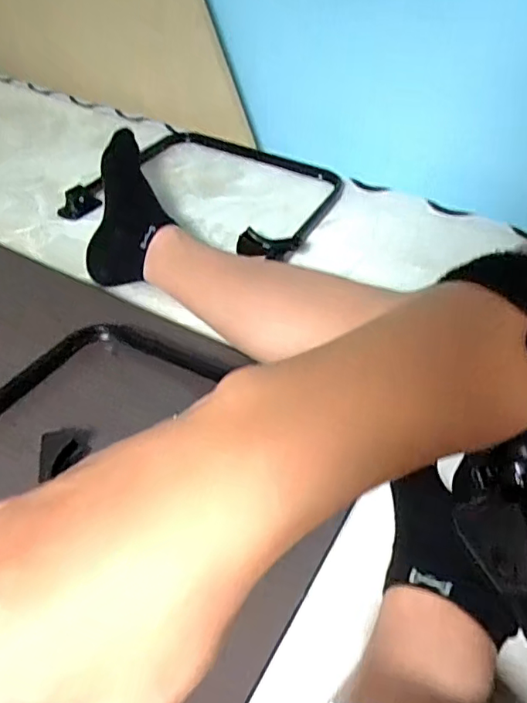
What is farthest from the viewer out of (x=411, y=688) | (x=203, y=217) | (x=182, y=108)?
(x=182, y=108)

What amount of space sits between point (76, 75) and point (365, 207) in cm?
70.6

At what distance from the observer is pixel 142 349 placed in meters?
0.531

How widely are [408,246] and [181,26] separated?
52.5 cm

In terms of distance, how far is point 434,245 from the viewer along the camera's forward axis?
2.114 ft

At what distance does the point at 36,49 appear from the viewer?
103.2 centimetres

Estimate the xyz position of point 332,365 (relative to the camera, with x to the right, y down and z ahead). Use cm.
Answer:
(2.1, 0.4, 16.2)

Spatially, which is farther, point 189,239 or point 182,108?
point 182,108

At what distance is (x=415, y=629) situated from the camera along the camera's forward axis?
328 millimetres

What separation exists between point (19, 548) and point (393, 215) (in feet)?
2.094

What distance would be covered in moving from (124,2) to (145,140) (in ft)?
0.713

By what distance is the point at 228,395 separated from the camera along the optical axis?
155 mm

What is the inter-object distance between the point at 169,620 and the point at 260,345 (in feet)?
1.224

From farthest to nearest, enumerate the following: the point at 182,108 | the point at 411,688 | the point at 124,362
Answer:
the point at 182,108, the point at 124,362, the point at 411,688

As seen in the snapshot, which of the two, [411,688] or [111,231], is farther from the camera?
[111,231]

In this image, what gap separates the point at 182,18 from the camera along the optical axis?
829 millimetres

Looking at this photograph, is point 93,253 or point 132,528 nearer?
point 132,528

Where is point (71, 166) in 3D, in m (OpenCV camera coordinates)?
(-0.297, -0.286, 0.832)

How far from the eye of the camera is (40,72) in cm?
107.1

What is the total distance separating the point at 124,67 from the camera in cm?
99.7

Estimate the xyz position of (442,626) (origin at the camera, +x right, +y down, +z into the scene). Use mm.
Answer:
(110, 169, 330)

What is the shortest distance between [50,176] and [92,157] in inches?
3.06

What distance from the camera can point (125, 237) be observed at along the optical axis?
65.5 cm
